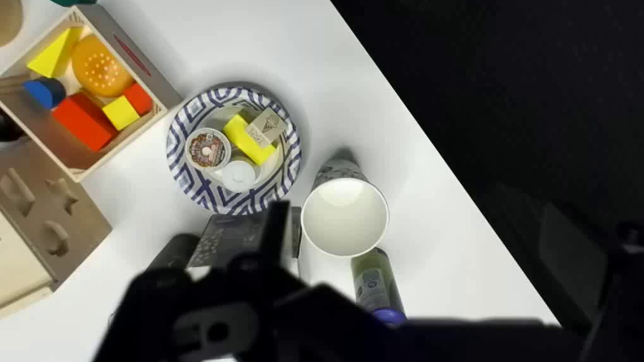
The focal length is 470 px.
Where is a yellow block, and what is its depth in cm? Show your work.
Location: (49, 63)
Edges: (39, 74), (78, 38)
Size in the image = sqrt((78 - 39)^2 + (74 - 38)^2) = 53 px
Actual size ≈ 5.7 cm
Depth = focal length * actual size / size in the image = 470 * 5.7 / 53 = 50.5 cm
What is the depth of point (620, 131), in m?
1.276
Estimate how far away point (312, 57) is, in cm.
54.0
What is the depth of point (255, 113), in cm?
53.3
